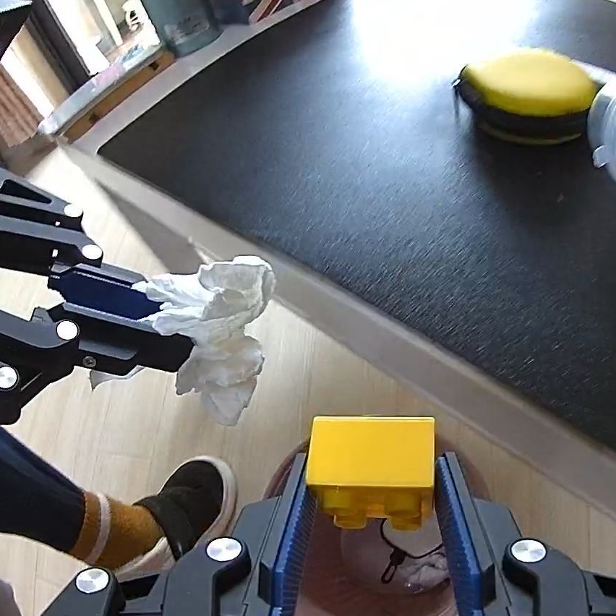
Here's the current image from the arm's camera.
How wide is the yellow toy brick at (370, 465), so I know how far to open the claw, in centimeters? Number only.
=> 3.2
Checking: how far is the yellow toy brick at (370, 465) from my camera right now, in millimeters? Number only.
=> 107
